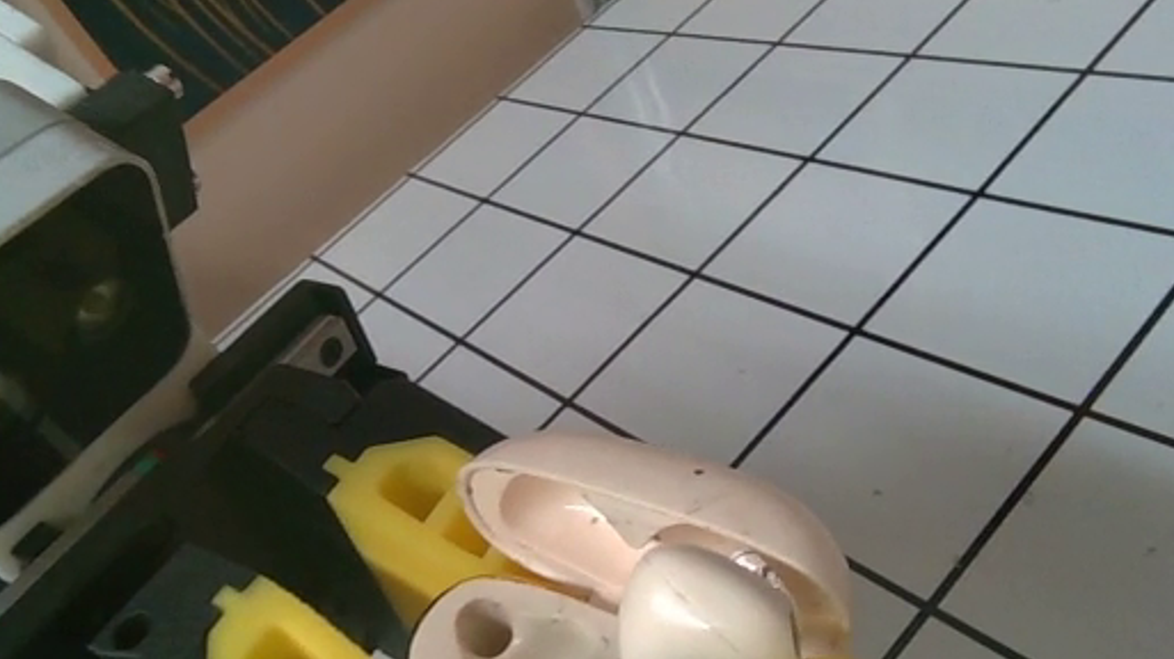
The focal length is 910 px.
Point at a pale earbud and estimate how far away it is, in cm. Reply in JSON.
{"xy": [706, 621], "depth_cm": 9.4}
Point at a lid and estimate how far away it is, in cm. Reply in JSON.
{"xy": [568, 502], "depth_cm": 11.8}
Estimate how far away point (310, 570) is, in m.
0.16
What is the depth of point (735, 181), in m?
0.52
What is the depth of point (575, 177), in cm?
59.9
